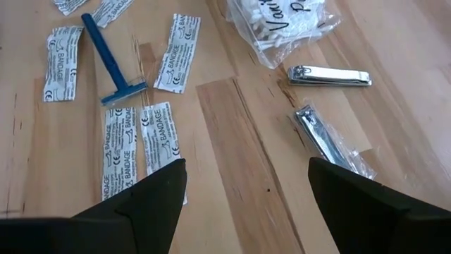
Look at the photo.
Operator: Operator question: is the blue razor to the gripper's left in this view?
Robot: yes
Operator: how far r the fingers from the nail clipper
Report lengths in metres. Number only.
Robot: 0.144
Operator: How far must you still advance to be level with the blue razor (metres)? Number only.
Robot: 0.117
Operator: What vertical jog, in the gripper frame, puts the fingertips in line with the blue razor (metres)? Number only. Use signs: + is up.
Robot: 0.040
